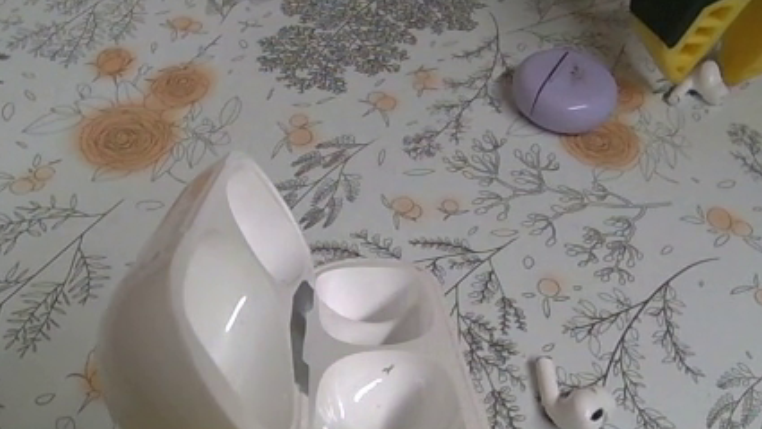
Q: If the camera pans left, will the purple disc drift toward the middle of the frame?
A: No
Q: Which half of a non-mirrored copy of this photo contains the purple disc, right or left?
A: Right
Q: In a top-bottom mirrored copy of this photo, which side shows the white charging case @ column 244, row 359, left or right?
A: Left
